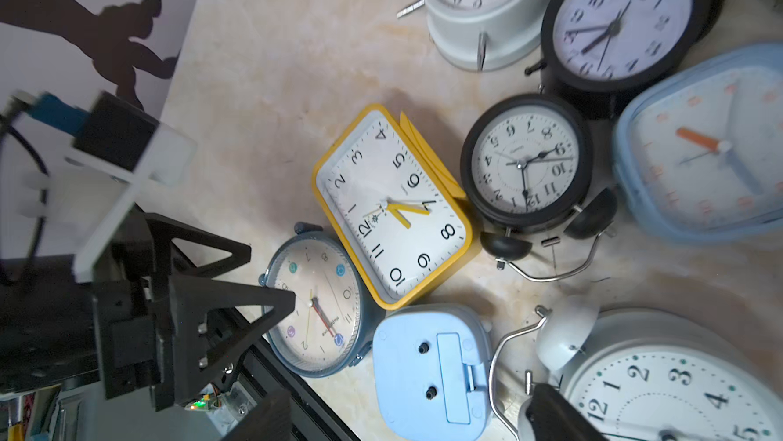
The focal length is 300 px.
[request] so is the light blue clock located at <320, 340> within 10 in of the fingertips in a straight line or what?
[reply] yes
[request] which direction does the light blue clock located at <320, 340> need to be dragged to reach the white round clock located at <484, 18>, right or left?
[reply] right
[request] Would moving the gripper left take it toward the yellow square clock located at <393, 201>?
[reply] yes
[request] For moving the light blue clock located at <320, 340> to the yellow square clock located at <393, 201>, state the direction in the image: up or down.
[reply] up
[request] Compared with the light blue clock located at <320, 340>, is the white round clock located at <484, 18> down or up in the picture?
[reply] up
